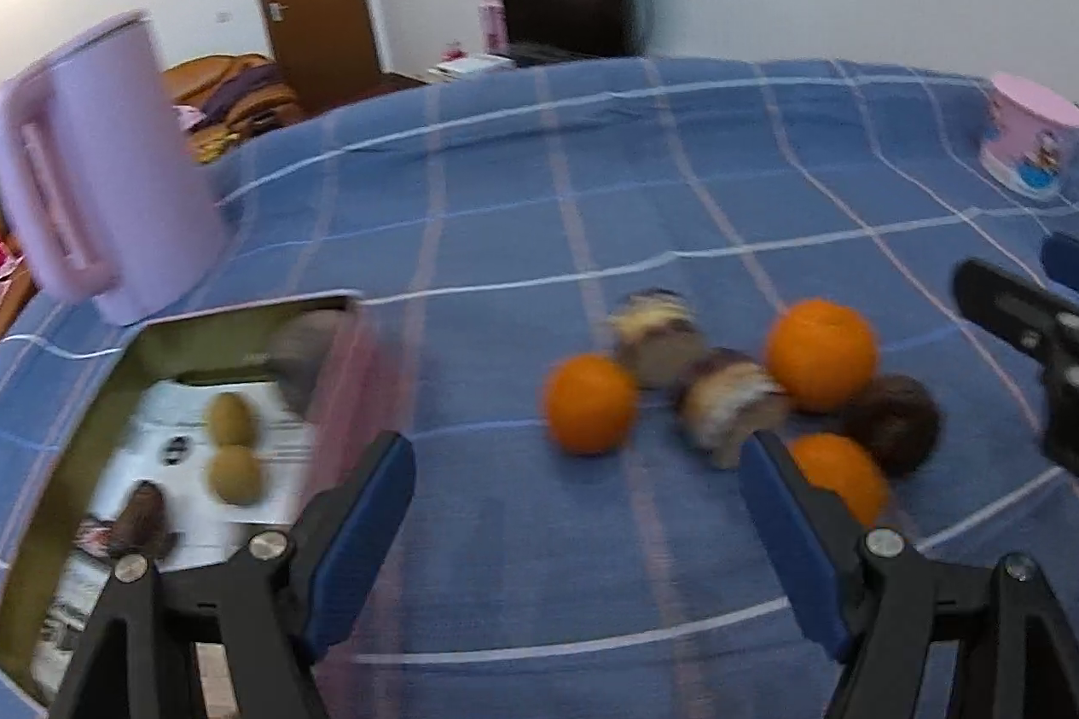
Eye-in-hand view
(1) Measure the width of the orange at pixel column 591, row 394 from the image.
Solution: Approx. 3.2 centimeters
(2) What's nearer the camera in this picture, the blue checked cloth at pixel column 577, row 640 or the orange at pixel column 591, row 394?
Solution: The blue checked cloth
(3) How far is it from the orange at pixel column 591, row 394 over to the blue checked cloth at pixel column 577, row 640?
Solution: Approx. 8.2 centimeters
